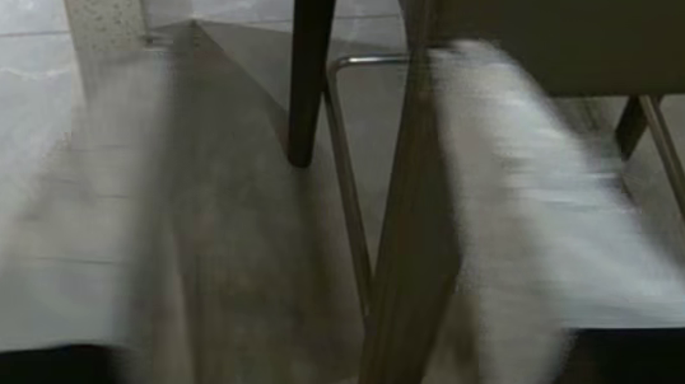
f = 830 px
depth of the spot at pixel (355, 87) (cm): 109.3
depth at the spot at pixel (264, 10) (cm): 117.4
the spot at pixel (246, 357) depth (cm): 84.0
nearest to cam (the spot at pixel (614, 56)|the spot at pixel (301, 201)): spot at pixel (614, 56)
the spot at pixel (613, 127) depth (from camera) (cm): 107.6
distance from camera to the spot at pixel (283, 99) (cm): 106.6
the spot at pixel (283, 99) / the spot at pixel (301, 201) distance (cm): 16.6
